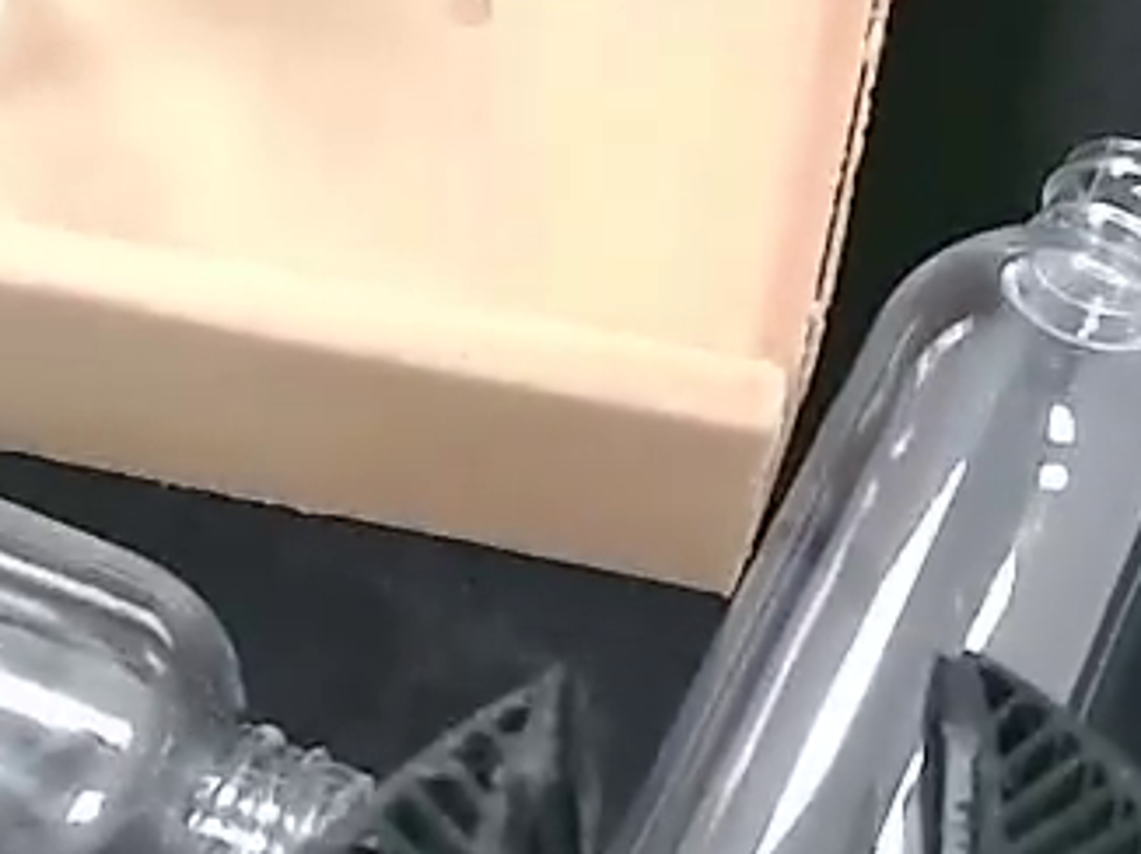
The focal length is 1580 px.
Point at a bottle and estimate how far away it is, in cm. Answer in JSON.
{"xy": [999, 474], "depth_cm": 16.5}
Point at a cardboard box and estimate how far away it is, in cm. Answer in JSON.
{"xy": [393, 159], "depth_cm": 21.0}
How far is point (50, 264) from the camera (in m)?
0.15
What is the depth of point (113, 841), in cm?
15.7
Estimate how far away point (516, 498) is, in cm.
17.5
